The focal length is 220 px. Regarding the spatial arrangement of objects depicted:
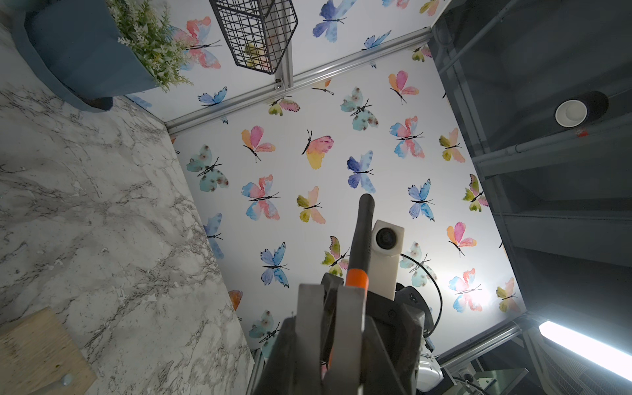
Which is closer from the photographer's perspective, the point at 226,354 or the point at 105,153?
the point at 105,153

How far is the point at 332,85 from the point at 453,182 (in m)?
0.528

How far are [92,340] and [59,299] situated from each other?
0.192 ft

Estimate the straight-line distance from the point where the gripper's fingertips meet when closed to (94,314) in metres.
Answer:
0.339

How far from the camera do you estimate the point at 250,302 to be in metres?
0.722

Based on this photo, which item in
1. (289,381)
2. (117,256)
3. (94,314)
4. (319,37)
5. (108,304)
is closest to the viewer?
(289,381)

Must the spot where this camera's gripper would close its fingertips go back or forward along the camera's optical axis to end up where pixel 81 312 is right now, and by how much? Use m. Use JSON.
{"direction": "forward", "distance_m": 0.164}

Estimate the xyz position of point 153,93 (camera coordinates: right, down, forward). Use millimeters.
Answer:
(-420, -255, 562)

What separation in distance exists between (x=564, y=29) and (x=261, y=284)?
263.8 centimetres

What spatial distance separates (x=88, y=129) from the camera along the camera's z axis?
1.194ft

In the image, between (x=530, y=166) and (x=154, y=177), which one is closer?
(x=154, y=177)

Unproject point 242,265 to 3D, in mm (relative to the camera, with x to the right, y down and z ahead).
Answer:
(-250, 196, 724)

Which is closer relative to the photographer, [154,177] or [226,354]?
[154,177]

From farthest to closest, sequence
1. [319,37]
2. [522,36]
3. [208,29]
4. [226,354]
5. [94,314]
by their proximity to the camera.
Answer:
[522,36]
[319,37]
[226,354]
[208,29]
[94,314]

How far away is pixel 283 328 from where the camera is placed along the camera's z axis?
0.278 ft

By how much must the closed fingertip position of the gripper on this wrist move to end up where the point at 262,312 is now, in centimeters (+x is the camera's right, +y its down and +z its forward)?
(-18.5, 29.1, 63.0)

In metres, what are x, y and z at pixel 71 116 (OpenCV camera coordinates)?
(-0.381, -0.122, 0.341)

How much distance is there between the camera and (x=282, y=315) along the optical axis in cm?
73.0

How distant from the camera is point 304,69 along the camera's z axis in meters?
0.708

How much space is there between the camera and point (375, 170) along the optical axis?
30.05 inches

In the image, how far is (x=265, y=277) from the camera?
72.8cm

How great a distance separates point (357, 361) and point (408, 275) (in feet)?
2.494

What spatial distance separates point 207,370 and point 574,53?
2.769 metres

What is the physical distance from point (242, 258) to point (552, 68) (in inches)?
103.69

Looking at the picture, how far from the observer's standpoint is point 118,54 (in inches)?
12.43

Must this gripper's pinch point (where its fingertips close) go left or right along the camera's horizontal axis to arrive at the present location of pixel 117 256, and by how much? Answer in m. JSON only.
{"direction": "left", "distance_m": 0.304}

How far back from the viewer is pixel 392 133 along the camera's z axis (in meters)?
0.772
